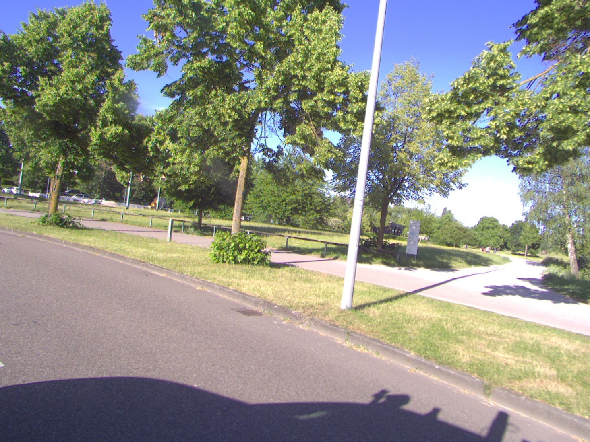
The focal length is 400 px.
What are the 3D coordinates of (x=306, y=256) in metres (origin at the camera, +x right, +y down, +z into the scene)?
(0.50, 1.48, 16.96)

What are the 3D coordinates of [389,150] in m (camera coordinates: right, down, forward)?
(3.65, -2.64, 15.27)

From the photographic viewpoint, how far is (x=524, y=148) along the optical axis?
6707 mm

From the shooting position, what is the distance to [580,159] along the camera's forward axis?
6463mm

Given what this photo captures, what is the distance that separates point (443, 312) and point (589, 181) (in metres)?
27.6

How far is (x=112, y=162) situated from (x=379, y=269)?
12041 mm

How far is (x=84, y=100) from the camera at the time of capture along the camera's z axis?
1709 centimetres

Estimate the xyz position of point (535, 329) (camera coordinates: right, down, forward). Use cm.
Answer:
(466, 204, 752)

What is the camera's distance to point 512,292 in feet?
40.9

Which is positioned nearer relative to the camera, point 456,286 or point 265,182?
point 456,286

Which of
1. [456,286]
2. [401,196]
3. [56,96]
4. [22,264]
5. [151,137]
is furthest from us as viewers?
[401,196]

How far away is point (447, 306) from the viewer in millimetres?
9042

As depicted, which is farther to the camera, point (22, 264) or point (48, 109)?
point (48, 109)

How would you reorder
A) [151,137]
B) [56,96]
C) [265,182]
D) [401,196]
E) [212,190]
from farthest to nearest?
[265,182] → [212,190] → [401,196] → [151,137] → [56,96]

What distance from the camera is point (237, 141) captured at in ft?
35.7

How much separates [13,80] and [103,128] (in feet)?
10.8

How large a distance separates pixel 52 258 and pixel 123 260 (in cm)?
152

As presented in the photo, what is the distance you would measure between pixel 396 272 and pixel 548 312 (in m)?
5.75

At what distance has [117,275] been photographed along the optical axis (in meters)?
8.41

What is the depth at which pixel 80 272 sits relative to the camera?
326 inches

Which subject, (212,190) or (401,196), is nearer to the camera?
(401,196)

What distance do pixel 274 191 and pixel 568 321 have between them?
41350 millimetres

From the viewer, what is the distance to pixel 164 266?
981cm
